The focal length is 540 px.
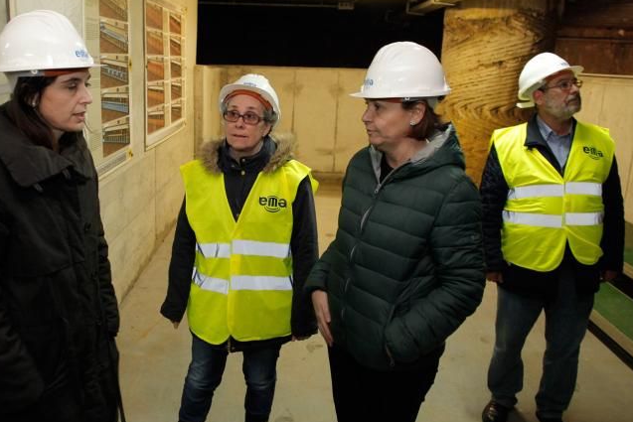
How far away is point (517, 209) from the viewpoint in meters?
2.42

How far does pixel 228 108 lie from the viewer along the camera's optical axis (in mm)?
1841

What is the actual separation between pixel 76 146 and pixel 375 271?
2.98 feet

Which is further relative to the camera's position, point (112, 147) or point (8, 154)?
point (112, 147)

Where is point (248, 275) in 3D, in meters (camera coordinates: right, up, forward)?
(-0.24, -0.23, 1.93)

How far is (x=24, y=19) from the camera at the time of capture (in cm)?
134

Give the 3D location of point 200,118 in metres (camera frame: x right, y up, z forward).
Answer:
(-1.48, 1.17, 6.72)

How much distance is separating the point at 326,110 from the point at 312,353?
17.2 ft

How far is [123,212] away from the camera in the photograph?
11.5ft

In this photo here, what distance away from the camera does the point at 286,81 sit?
25.8 ft

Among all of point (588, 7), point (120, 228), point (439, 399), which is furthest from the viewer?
point (588, 7)

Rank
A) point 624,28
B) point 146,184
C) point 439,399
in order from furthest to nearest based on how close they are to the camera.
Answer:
point 624,28 → point 146,184 → point 439,399

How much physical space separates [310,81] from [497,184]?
580 centimetres

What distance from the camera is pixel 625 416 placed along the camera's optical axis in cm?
293

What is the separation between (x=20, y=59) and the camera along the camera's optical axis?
1.29 meters

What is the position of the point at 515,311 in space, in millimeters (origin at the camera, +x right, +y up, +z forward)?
(876, -445, 2539)

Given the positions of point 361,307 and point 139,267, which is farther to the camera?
point 139,267

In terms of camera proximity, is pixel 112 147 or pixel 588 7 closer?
pixel 112 147

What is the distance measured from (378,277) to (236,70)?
6.45 m

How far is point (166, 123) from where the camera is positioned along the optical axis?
466 centimetres

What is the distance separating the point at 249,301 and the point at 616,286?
139 inches

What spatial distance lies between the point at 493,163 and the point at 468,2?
404 cm

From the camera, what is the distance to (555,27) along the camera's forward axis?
5.64m
